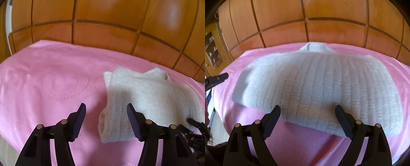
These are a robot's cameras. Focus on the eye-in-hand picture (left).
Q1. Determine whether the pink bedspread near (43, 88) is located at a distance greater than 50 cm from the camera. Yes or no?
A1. No

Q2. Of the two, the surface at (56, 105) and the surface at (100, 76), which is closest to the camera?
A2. The surface at (56, 105)

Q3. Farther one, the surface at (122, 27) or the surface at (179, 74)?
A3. The surface at (179, 74)

